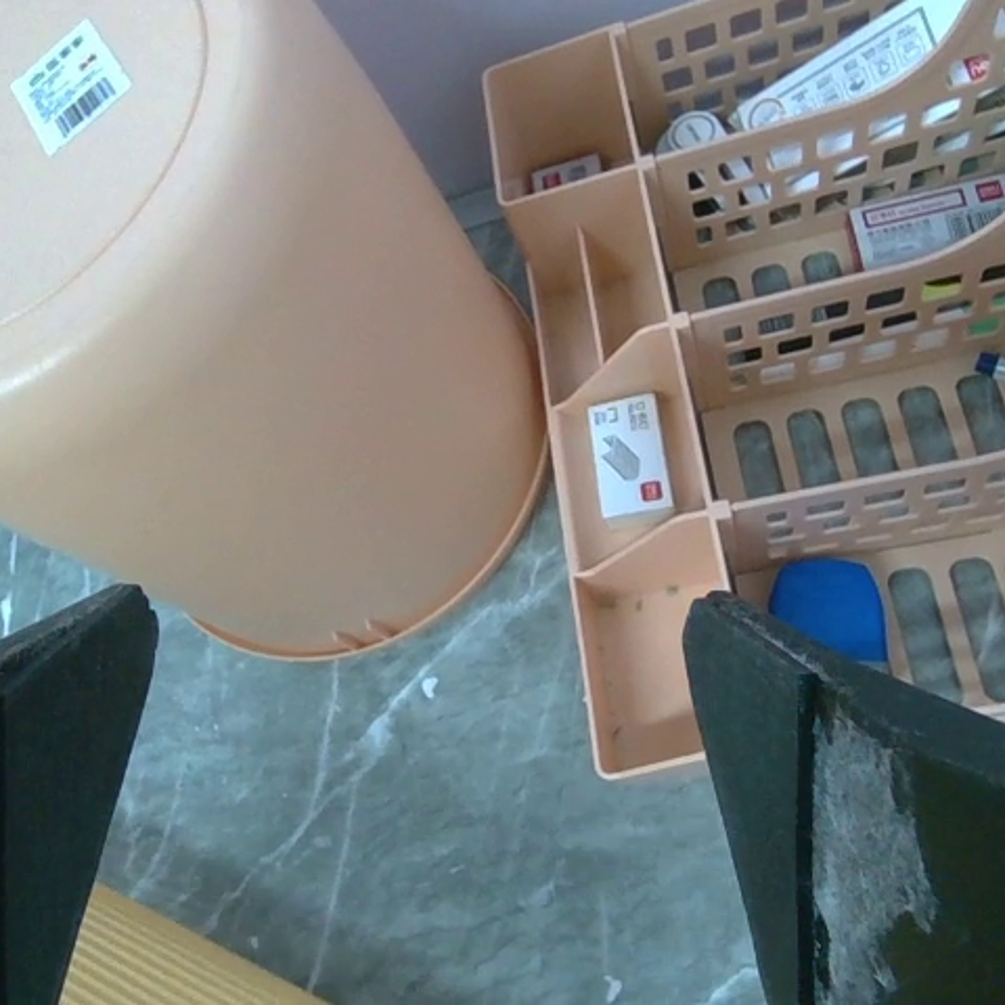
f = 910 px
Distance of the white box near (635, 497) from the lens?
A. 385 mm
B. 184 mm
A
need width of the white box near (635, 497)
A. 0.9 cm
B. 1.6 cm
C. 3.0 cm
C
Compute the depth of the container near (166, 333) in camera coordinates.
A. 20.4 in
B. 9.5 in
B
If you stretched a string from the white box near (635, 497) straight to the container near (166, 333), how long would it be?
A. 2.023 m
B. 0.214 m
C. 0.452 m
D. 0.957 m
B
